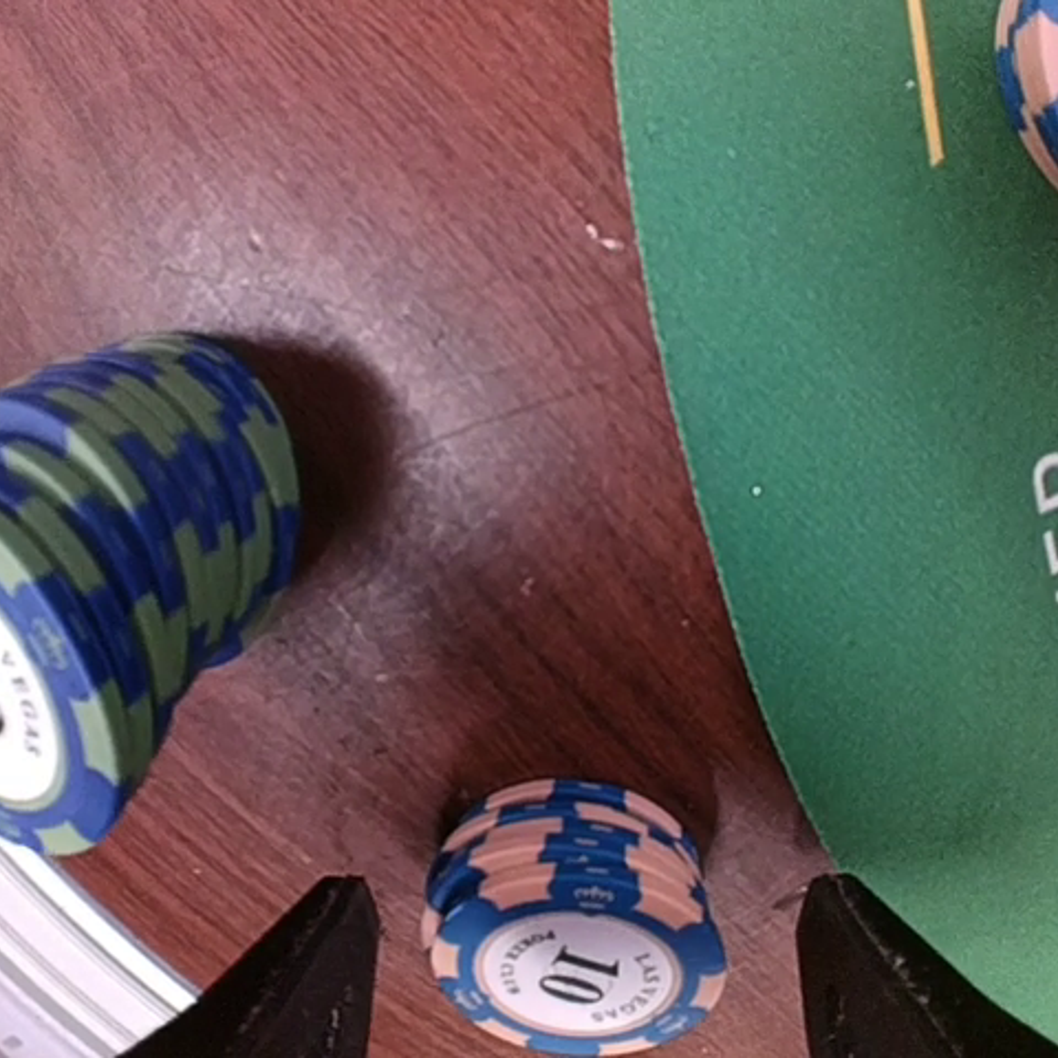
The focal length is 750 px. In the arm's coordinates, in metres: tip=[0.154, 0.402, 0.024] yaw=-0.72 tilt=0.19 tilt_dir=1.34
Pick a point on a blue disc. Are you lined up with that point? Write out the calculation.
Blue disc: pixel (3, 704)
Where the gripper would land: (587, 924)
Error right in the image ≈ -0.051 m
Error up in the image ≈ 0.047 m
Image right, in the arm's axes = (cos(yaw), sin(yaw)) = (cos(-0.72), sin(-0.72)) = (0.752, -0.659)
Image up, in the arm's axes = (-sin(yaw), cos(yaw)) = (0.659, 0.752)
Move = error right * image right + error up * image up = -0.051 * (0.752, -0.659) + 0.047 * (0.659, 0.752) = (-0.007, 0.069) m
Target = tip + move = (0.154, 0.402) + (-0.007, 0.069) = (0.147, 0.471) m
Length of the move = sqrt((-0.007)^2 + 0.069^2) = 0.069 m
Lined up (within 0.02 m)? 0.069 >= 0.02, so no
